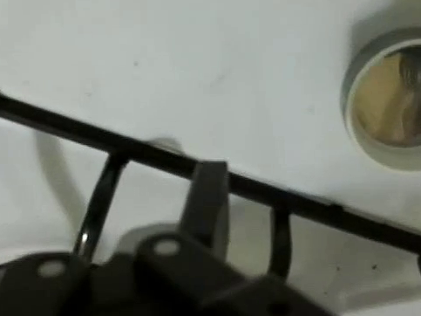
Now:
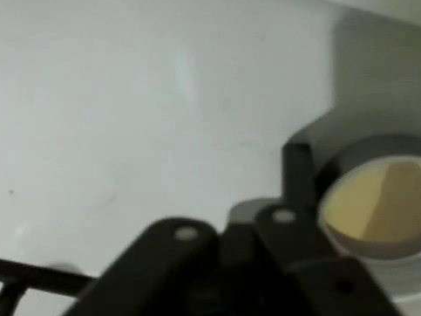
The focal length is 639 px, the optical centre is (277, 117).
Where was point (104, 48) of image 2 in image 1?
out of view
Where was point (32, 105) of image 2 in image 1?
out of view
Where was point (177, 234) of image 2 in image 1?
on the gripper
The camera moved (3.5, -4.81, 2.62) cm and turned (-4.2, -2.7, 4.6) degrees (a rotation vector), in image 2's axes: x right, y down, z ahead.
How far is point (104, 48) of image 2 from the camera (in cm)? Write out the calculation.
Match in image 1: out of view, so can't triangulate
Estimated depth ≈ 15.5 cm
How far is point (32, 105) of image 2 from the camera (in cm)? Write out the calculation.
Match in image 1: out of view, so can't triangulate
Estimated depth ≈ 16.1 cm
